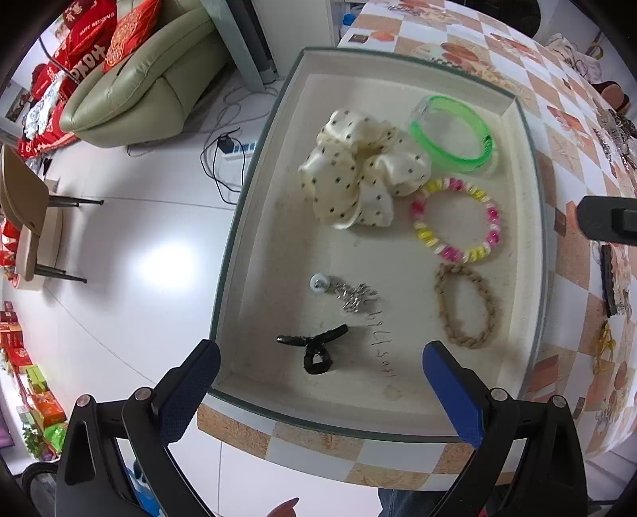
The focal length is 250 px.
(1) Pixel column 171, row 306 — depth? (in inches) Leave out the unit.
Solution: 31.5
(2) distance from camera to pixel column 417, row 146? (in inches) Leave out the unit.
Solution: 6.1
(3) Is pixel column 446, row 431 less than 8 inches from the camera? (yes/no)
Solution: Yes
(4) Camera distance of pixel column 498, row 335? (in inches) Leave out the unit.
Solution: 5.7
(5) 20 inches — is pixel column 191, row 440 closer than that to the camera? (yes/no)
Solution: No
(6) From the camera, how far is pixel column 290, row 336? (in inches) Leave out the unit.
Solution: 6.3
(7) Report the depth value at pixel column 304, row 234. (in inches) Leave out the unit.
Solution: 6.6
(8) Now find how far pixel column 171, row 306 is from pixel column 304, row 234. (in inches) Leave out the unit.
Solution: 33.6
